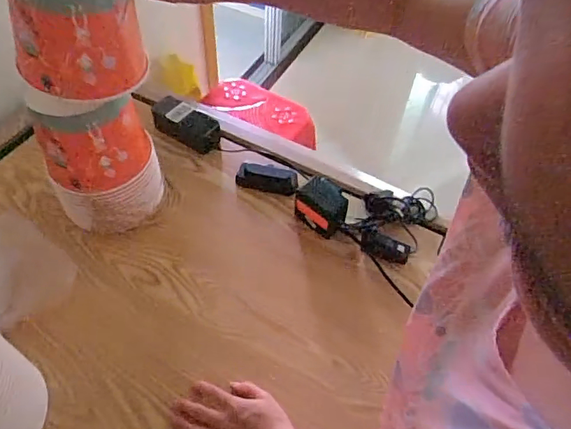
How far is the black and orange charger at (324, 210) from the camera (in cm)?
76.7
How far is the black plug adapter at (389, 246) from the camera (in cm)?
75.4
